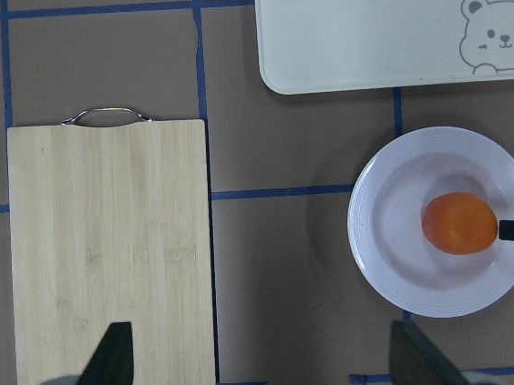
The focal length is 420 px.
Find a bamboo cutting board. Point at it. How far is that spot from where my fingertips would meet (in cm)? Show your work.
Where the fingertips would meet: pixel (257, 332), depth ≈ 16.0 cm
Bamboo cutting board: pixel (108, 252), depth ≈ 51.8 cm
Ahead = object depth − fingertip depth = 51.8 − 16.0 = 35.8 cm
Right of the fingertips ≈ -15.4 cm
Down from the fingertips ≈ 3.0 cm
Straight-line distance = √(ahead² + right² + down²) = √(35.8² + (-15.4)² + 3.0²) = 39.1 cm
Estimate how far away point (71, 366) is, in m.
0.52
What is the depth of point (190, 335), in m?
0.52
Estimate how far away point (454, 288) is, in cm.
50.0
